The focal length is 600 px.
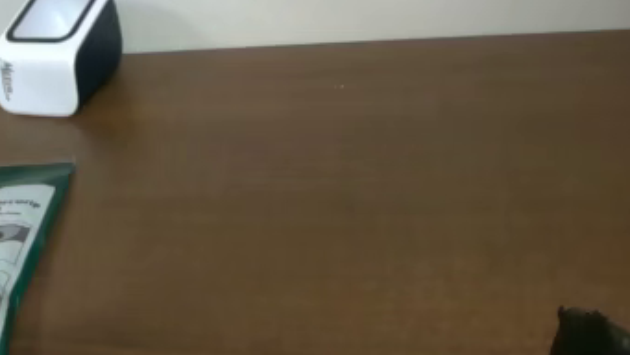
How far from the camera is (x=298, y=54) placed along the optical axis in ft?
1.968

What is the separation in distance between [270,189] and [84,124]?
19.8 centimetres

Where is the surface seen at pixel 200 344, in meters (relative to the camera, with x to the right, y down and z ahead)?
(-0.059, 0.084, 0.309)

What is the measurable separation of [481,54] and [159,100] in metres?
0.303

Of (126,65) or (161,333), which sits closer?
(161,333)

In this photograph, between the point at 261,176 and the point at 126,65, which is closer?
the point at 261,176

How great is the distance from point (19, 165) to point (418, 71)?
35.4cm

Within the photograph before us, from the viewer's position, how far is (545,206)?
1.288 feet

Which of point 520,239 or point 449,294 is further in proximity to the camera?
point 520,239

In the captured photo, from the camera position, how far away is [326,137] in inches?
18.43

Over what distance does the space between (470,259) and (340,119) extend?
0.581ft

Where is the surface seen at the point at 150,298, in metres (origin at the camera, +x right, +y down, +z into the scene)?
(-0.093, 0.068, 0.335)

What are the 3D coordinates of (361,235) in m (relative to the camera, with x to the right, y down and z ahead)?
(0.026, 0.034, 0.374)

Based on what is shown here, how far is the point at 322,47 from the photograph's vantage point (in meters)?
0.609

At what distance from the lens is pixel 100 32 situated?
529mm

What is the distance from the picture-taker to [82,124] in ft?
1.647

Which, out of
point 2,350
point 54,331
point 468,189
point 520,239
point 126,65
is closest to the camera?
point 2,350

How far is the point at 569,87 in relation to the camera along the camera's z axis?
0.515m

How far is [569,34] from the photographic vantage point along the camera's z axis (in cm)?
60.7

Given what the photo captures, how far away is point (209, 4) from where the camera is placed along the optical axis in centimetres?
59.6

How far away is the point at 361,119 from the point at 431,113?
5.5cm

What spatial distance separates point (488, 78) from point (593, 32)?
146mm

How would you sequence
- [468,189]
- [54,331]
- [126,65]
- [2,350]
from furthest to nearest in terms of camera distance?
[126,65], [468,189], [54,331], [2,350]
